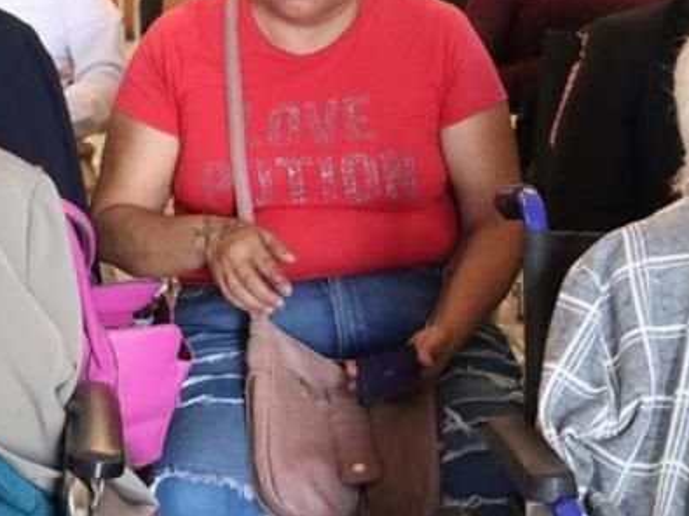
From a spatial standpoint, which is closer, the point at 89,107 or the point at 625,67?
the point at 625,67

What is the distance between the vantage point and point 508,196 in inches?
90.1

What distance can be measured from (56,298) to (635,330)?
61cm

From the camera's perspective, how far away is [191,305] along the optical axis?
8.98 ft

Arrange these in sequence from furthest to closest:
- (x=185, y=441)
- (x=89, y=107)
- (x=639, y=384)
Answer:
(x=89, y=107) > (x=185, y=441) > (x=639, y=384)

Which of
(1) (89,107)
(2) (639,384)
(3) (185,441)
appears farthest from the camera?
(1) (89,107)

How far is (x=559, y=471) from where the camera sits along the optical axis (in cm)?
184

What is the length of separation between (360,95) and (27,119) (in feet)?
1.51

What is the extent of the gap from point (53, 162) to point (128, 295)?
0.91ft

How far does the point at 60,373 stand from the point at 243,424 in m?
0.56

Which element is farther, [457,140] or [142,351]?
[457,140]

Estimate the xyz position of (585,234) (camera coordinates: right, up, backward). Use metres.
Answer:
(0.28, 0.03, -2.27)

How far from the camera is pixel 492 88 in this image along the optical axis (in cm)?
277

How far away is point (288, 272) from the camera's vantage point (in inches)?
106

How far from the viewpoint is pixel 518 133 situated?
4072mm

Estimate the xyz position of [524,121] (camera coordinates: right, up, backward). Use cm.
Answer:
(37, 28, -405)

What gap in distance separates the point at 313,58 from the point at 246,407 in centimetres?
51

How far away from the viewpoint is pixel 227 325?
270 centimetres

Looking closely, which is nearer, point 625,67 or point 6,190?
point 6,190

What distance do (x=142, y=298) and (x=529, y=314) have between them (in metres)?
0.51

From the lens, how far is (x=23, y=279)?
2.08 m

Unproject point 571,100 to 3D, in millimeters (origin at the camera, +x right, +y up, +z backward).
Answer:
(313, 218, -2737)

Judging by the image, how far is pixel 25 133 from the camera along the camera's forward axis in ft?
8.52
